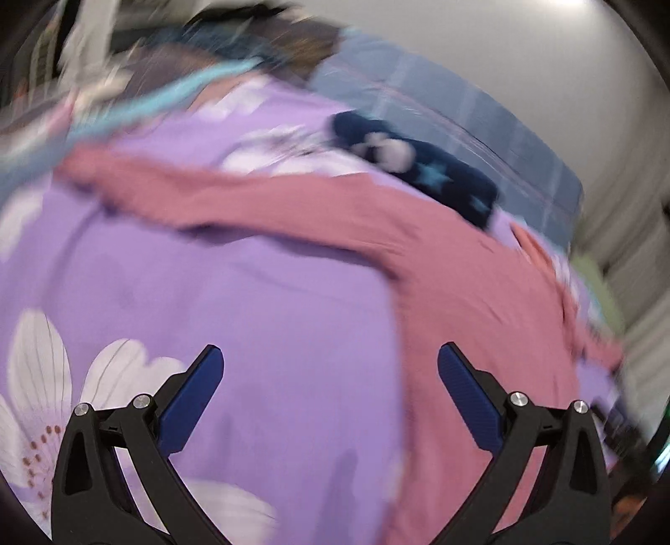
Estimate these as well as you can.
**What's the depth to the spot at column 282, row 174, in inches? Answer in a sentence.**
The spot at column 282, row 174 is at a depth of 11.2in.

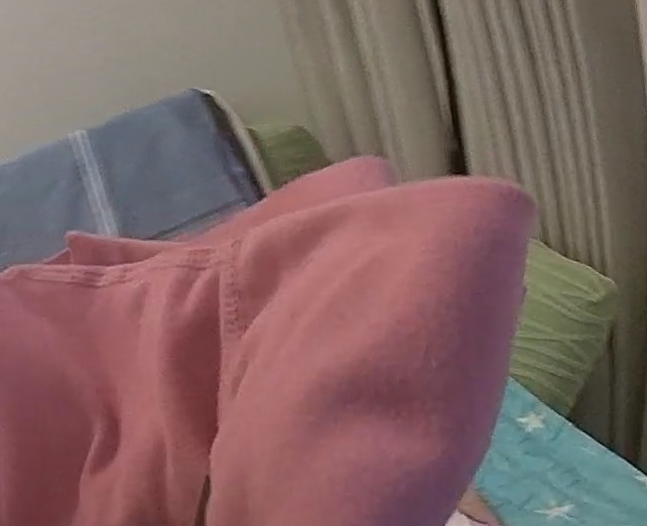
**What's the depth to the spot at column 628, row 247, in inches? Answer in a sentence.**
The spot at column 628, row 247 is at a depth of 30.0in.

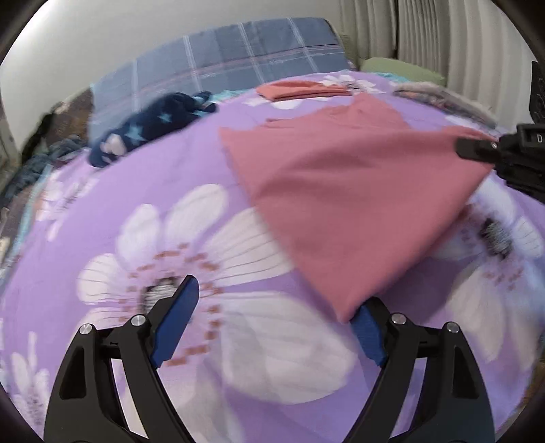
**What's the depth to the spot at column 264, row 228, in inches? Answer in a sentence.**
The spot at column 264, row 228 is at a depth of 6.7in.

